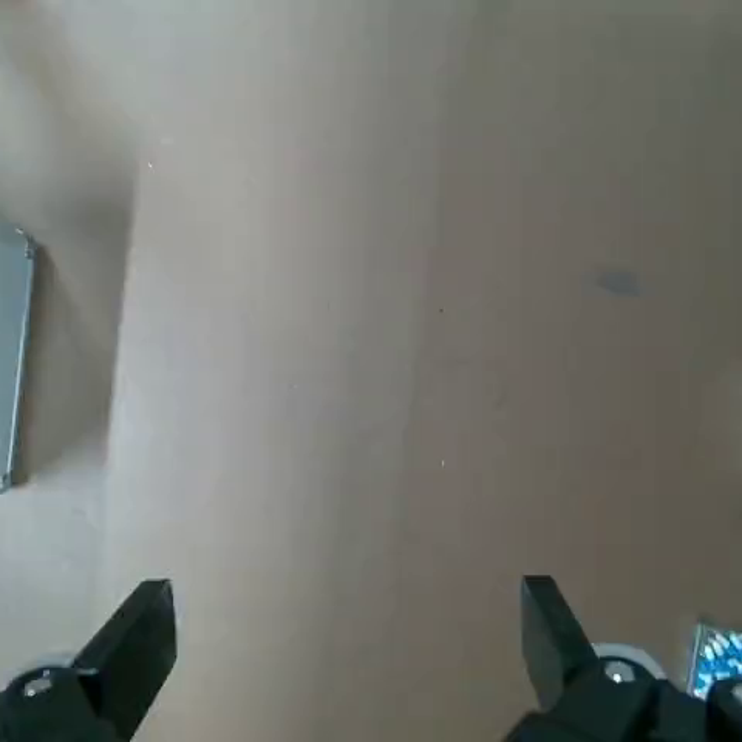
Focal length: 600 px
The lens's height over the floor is 55.1 cm.
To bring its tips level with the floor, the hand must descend 39.9 cm.
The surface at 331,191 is 0.0 cm above the floor.
